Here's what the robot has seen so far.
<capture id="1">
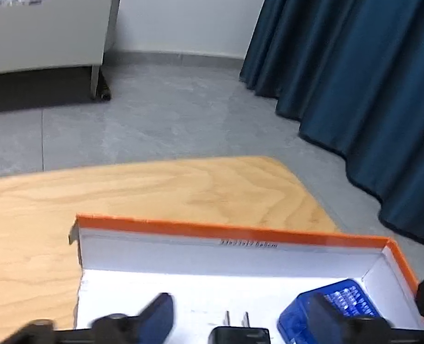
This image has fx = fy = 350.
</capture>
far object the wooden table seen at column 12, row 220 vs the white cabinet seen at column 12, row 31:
white cabinet
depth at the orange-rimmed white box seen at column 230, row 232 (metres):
0.21
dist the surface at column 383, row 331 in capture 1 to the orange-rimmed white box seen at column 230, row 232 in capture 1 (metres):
0.14
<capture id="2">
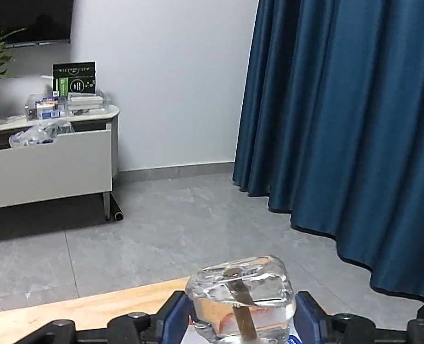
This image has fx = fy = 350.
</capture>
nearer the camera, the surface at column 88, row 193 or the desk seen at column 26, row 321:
desk seen at column 26, row 321
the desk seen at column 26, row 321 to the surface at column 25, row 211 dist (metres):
1.18
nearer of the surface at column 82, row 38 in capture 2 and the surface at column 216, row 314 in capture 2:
surface at column 216, row 314 in capture 2
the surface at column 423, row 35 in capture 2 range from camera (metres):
0.92
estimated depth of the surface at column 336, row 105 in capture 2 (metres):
1.27
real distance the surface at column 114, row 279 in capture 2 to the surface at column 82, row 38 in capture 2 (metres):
1.06
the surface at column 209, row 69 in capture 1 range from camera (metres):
1.70
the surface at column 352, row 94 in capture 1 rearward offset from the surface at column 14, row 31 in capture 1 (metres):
0.33
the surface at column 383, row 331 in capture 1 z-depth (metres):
0.08
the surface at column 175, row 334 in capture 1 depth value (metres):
0.19
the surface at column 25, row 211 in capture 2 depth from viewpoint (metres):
1.39
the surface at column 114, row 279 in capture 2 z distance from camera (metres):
1.07
